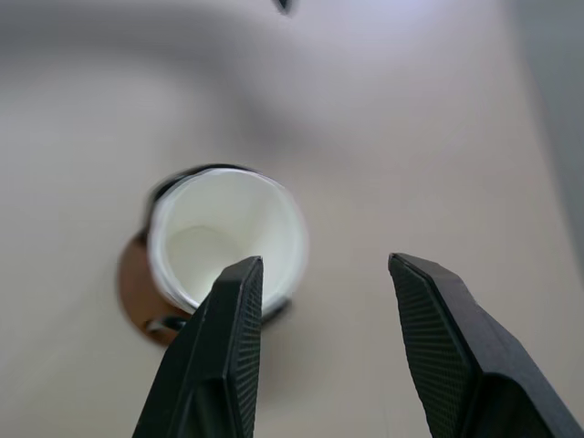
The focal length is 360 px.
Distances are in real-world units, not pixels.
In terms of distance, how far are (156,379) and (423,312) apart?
0.181ft

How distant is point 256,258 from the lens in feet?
0.322

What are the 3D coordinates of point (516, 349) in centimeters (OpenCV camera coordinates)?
(4.0, 2.3, 6.1)

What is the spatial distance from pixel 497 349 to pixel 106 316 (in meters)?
0.260

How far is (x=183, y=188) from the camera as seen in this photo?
208mm

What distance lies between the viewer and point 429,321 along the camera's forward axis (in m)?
0.075

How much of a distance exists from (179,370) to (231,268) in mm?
31

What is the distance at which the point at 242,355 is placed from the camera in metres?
0.067

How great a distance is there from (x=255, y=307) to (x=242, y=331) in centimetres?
1.5

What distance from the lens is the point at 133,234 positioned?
0.275 metres

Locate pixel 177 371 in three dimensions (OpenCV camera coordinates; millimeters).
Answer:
(-19, 26, 61)

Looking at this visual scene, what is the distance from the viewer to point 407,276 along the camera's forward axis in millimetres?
88

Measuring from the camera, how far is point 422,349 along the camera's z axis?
0.079 meters

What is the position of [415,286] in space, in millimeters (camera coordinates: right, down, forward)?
(30, 16, 83)

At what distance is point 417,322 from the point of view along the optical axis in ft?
0.269

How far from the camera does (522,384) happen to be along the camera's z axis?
0.185ft

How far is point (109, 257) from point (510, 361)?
10.46 inches
